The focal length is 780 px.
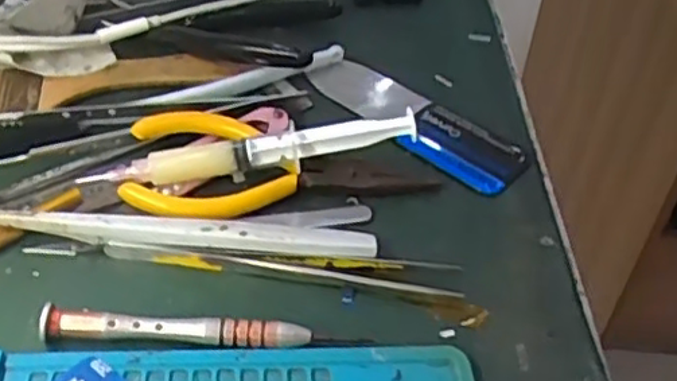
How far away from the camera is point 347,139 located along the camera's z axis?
0.317m

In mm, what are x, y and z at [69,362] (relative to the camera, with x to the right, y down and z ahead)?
(-92, 59, 262)

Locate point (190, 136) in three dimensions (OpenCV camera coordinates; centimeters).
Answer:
(-6.4, -2.3, 33.4)

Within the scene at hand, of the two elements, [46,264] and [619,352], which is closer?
[46,264]

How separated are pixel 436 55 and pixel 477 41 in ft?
0.094

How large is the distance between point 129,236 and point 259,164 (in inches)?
2.39

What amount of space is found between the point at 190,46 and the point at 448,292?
0.184 m

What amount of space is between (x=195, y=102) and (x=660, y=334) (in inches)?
39.16

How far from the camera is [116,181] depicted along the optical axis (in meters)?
0.320

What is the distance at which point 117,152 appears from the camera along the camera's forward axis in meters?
0.335

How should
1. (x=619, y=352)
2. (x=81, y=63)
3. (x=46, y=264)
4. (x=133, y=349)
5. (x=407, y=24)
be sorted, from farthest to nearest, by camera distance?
(x=619, y=352) → (x=407, y=24) → (x=81, y=63) → (x=46, y=264) → (x=133, y=349)

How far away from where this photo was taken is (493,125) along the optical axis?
35.8 cm

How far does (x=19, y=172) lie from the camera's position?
31.9 centimetres

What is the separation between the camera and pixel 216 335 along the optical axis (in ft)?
0.885

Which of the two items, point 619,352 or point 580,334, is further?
point 619,352

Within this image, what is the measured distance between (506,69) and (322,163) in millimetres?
124

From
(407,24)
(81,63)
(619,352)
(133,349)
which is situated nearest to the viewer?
(133,349)

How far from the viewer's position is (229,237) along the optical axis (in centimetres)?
29.4

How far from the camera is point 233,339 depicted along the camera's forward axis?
0.888ft

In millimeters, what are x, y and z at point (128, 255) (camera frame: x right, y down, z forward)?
(-81, 25, 298)

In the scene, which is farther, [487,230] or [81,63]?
[81,63]

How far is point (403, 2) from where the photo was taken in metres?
0.429

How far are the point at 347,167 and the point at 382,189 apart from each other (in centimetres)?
1.7
